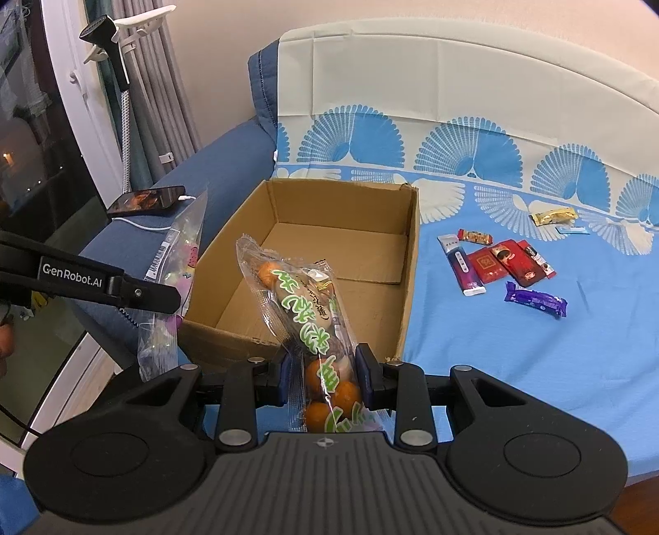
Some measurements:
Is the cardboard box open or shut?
The cardboard box is open.
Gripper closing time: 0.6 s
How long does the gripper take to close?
0.6 s
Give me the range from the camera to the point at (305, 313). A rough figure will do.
~5 inches
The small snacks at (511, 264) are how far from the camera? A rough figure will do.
~20 inches
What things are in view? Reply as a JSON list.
["cardboard box", "clear bag of round orange items", "wrapped snacks", "bed", "phone", "white cable", "hair dryer", "curtain", "robot grippers"]
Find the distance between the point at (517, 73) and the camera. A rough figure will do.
~20 inches
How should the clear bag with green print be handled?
Grip it gently so the round items inside aren't crushed.
